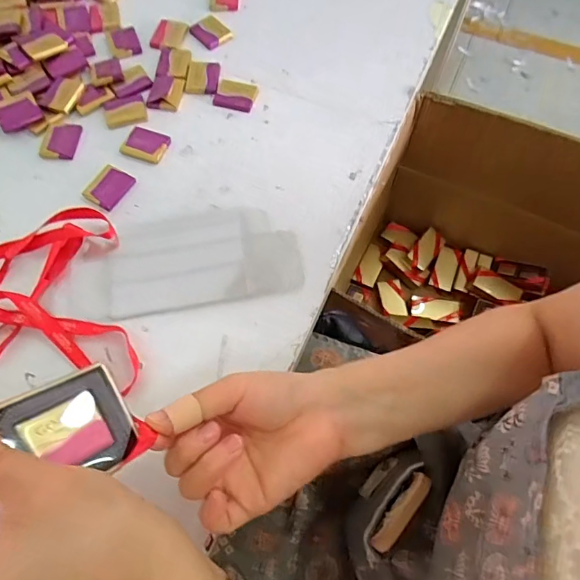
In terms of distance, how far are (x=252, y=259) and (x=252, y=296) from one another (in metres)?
0.034

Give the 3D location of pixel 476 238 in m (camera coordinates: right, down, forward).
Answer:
(0.457, -0.127, 1.151)

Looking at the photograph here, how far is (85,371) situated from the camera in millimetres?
257

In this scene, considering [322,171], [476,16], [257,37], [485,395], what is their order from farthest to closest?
1. [476,16]
2. [257,37]
3. [322,171]
4. [485,395]

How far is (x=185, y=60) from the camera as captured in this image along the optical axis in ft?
1.645

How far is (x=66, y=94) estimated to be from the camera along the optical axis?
0.470 metres

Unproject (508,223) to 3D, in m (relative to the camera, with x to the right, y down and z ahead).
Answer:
(0.496, -0.151, 1.066)

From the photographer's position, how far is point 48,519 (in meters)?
0.201

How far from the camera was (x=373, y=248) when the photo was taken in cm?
120.1

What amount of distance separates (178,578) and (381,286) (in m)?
0.983

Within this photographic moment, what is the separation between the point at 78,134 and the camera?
1.509 ft

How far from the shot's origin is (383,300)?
1147mm

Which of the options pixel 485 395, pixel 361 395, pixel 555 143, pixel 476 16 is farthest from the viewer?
pixel 476 16

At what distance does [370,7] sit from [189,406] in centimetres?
50.8

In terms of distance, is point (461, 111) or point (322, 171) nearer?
point (322, 171)

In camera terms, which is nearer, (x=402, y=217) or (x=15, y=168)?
(x=15, y=168)

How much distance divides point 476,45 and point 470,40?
0.098 feet

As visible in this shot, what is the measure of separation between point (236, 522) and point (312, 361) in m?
0.294

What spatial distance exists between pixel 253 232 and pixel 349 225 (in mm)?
85

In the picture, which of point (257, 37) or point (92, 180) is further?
point (257, 37)

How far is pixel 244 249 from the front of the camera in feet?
1.326

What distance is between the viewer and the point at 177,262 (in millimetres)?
404

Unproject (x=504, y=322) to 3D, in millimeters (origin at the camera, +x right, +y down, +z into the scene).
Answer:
(166, 26, 363)
